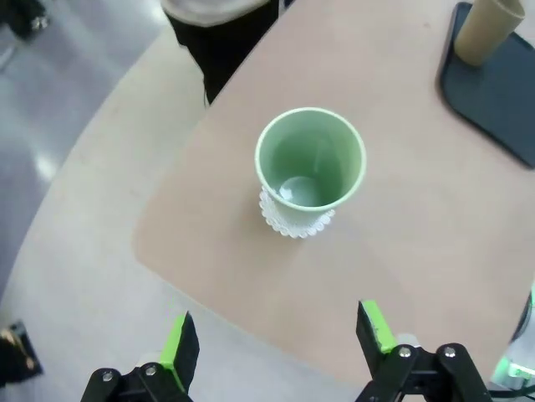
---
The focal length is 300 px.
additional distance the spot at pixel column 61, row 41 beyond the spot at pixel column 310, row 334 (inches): 49.1
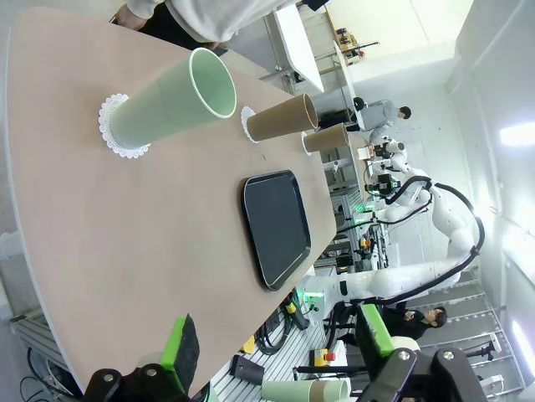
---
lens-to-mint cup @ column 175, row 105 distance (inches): 11.9
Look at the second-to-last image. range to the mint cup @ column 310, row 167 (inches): 14.2
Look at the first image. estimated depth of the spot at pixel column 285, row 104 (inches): 16.6
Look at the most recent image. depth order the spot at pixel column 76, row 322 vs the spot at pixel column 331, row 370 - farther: spot at pixel column 331, row 370
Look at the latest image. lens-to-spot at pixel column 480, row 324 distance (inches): 134.3
